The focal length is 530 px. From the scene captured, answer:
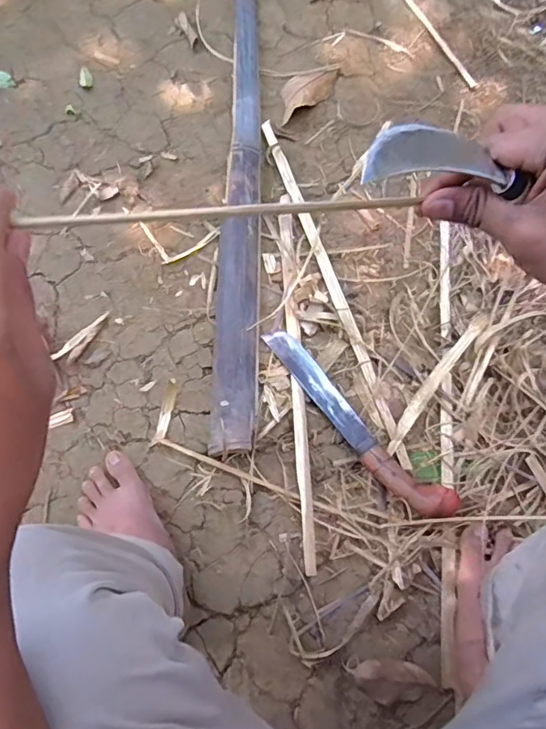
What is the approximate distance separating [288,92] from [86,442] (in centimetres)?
72.7

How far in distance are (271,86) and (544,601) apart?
974mm

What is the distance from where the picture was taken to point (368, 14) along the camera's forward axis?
1.087 m

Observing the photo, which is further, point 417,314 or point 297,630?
point 417,314

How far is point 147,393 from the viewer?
0.777m

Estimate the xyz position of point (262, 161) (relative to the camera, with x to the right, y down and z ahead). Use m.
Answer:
(-0.018, -0.361, 0.937)

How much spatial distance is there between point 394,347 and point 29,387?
634 mm

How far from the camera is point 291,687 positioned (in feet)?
2.109

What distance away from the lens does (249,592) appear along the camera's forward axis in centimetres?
68.7

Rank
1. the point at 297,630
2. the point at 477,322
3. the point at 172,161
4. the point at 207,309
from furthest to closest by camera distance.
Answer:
the point at 172,161 > the point at 207,309 > the point at 477,322 > the point at 297,630

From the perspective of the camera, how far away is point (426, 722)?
63.3 cm

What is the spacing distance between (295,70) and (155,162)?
0.342 m

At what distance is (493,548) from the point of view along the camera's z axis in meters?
0.683

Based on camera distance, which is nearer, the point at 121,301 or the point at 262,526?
the point at 262,526

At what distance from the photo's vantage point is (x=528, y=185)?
10.82 inches

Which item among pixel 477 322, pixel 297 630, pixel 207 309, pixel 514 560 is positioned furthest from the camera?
pixel 207 309

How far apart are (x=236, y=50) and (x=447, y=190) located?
2.972ft

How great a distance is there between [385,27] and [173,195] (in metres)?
0.578

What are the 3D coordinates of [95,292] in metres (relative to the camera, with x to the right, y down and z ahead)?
(-0.289, -0.118, 0.858)

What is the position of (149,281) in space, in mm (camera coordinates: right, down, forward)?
(-202, -135, 859)

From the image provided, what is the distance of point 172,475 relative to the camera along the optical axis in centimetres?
73.3

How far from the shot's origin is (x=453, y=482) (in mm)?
712
